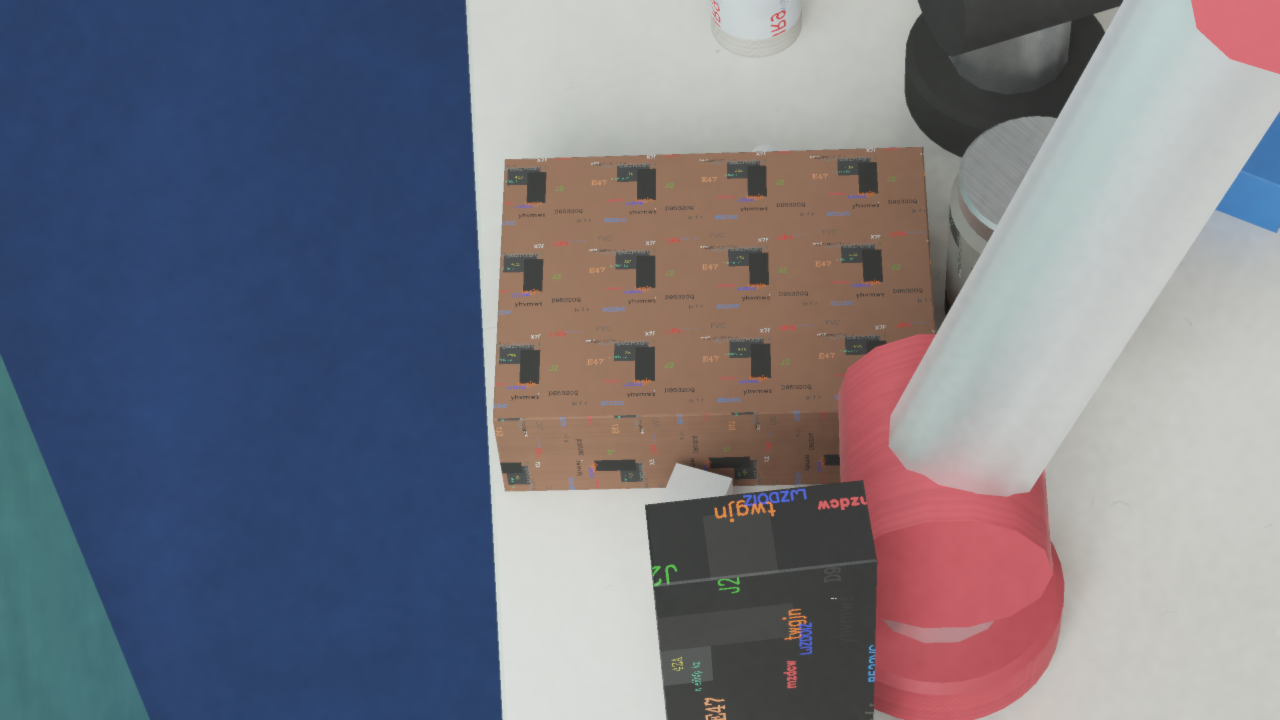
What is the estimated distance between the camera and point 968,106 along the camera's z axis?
144.8 cm

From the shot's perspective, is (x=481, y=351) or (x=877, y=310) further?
(x=481, y=351)

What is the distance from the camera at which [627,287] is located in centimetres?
135.8

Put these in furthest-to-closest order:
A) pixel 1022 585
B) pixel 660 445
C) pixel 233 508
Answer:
pixel 233 508 > pixel 660 445 > pixel 1022 585

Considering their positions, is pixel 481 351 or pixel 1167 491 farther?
pixel 481 351

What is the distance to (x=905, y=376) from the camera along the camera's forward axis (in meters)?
1.204

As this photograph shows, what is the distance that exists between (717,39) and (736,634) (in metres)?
0.484

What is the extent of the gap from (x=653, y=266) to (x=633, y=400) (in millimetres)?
79

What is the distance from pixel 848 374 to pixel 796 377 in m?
0.091

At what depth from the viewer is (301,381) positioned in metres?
2.580

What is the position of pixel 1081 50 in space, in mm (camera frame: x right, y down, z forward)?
(229, -160, 1465)

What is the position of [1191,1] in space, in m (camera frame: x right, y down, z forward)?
(0.176, -0.115, 0.903)

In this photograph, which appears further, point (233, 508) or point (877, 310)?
point (233, 508)

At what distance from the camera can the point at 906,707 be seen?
1.269 metres

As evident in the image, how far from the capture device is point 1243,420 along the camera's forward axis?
53.85 inches

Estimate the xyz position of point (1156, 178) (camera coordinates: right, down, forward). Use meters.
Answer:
(0.183, -0.064, 0.999)

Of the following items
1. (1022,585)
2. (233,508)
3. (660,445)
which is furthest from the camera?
(233,508)

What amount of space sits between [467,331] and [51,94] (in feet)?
1.725

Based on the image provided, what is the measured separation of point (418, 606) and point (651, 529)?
1.342m

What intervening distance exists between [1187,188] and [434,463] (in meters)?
1.570

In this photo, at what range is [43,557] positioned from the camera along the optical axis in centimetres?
195.5

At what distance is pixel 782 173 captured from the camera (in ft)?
4.572

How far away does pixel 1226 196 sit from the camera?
1.430m
